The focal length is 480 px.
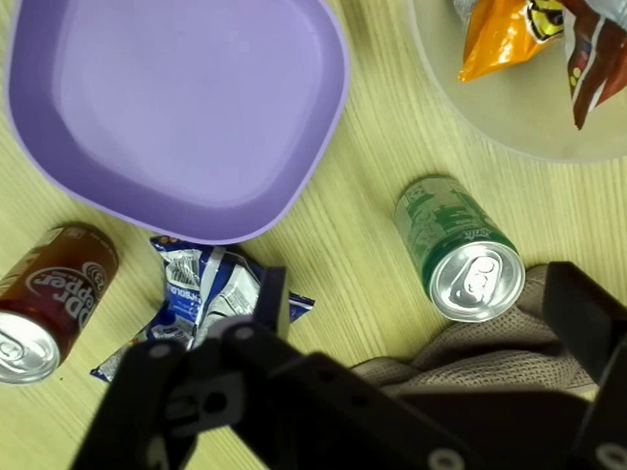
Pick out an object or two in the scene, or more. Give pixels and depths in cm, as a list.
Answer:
- can (443,228): 27.4 cm
- cloth (493,361): 36.1 cm

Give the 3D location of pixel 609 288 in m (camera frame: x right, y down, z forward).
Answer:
(0.253, 0.046, 0.401)

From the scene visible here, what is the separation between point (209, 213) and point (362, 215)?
11.3cm

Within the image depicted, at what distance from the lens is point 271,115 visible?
31.9cm

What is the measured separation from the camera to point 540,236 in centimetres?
37.4

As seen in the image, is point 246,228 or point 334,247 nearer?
point 246,228

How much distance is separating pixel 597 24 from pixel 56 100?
31.0 cm

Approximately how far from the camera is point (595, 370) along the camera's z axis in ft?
0.415

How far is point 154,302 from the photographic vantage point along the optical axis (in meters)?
0.391

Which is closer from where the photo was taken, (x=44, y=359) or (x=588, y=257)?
(x=44, y=359)

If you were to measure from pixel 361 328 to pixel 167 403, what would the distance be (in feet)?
1.075

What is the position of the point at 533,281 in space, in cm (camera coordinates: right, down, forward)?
(17.4, 3.7, 37.3)

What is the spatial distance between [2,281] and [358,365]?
0.281m

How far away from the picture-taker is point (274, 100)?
31.4cm

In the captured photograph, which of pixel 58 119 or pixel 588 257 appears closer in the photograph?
pixel 58 119

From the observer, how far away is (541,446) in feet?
0.258

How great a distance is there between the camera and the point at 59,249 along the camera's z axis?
32.0cm

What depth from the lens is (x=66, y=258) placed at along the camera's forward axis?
0.314 metres
